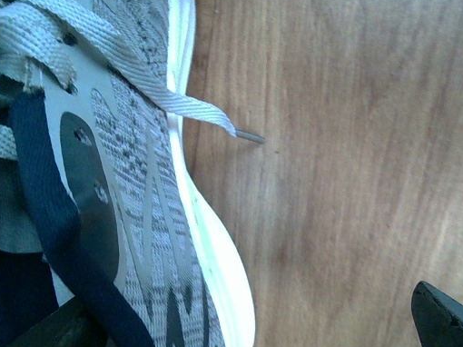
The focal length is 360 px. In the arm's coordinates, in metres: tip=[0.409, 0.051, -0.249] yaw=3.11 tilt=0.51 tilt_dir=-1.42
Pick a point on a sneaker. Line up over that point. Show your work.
Sneaker: pixel (81, 64)
Spot straight below the gripper: (264, 252)
Error right in the picture ≈ -0.045 m
Error up in the picture ≈ 0.058 m
Picture right, in the arm's axes = (cos(yaw), sin(yaw)) = (cos(3.11), sin(3.11)) = (-1.000, 0.032)
Picture up, in the arm's axes = (-sin(yaw), cos(yaw)) = (-0.032, -1.000)
Move = error right × picture right + error up × picture up = -0.045 × (-1.000, 0.032) + 0.058 × (-0.032, -1.000) = (0.043, -0.059) m
New position = tip + move = (0.409, 0.051) + (0.043, -0.059) = (0.452, -0.008) m
Length of the move = √(0.043² + (-0.059)²) = 0.073 m
Lined up already (within 0.02 m)? 0.073 ≥ 0.02, so no
